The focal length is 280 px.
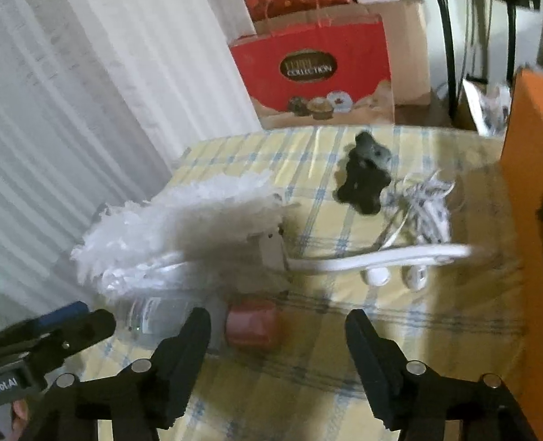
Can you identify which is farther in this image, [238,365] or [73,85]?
[73,85]

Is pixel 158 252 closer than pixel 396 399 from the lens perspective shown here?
No

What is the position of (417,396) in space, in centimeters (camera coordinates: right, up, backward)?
(4.1, -4.8, -5.7)

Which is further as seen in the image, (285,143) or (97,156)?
(97,156)

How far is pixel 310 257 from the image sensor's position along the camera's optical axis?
0.193 m

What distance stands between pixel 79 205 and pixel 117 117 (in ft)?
0.522

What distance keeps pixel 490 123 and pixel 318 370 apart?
557mm

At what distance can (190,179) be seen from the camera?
1.022 feet

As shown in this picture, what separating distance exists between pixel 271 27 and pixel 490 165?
0.516 meters

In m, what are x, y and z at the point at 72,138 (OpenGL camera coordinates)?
(-0.282, 0.123, -0.307)

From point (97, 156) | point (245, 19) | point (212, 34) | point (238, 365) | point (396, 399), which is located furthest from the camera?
point (245, 19)

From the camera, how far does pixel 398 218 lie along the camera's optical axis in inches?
7.38

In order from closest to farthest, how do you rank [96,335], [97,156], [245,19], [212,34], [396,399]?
[396,399], [96,335], [97,156], [212,34], [245,19]

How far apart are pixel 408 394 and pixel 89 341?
16.1cm

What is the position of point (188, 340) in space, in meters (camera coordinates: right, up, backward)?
(-0.029, -0.041, -0.086)

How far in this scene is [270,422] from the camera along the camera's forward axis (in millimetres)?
127

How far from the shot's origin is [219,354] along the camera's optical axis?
0.532 ft

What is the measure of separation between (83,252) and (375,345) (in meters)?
0.234

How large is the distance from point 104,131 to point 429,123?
0.610 m

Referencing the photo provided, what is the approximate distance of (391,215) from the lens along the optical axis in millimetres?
191

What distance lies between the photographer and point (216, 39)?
0.383 m

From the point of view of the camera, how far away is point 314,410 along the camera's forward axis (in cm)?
12.5

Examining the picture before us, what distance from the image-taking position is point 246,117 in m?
0.495
